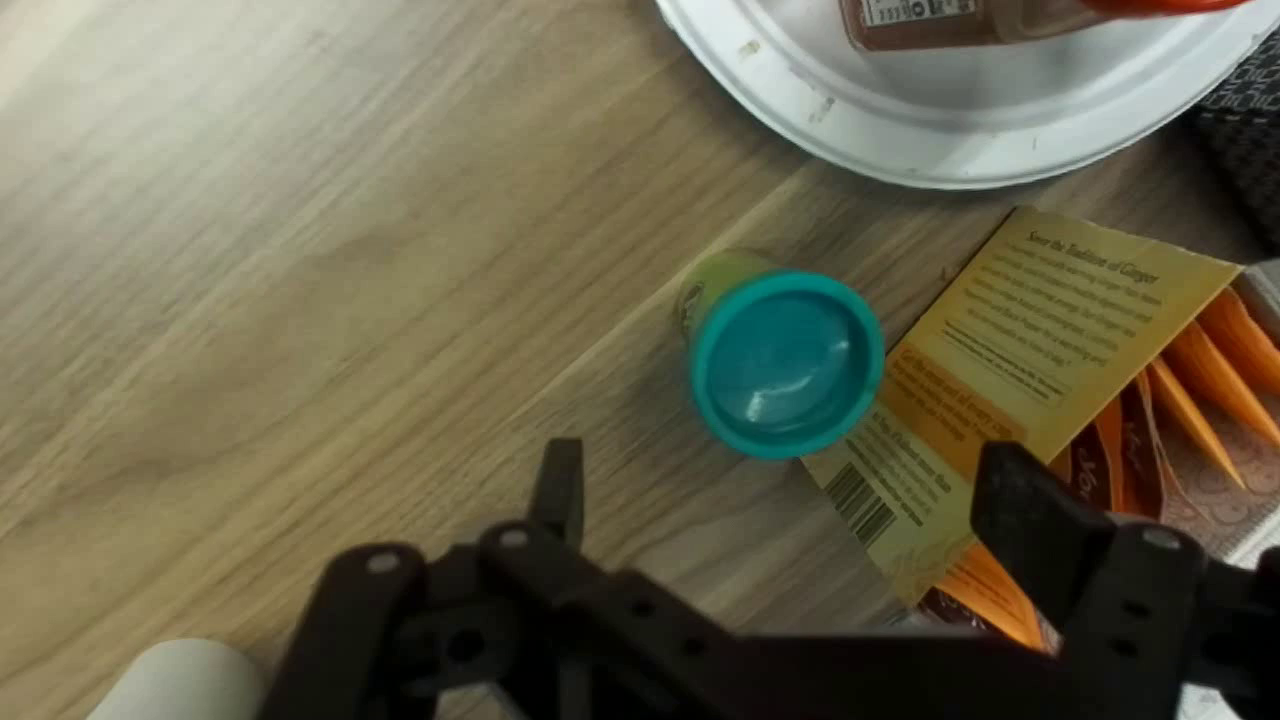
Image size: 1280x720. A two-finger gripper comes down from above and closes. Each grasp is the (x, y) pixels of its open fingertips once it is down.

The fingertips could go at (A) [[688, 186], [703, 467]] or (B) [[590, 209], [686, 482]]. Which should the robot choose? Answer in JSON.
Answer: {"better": "A", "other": "slips"}

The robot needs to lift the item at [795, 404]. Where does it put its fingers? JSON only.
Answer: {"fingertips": [[661, 409], [855, 247]]}

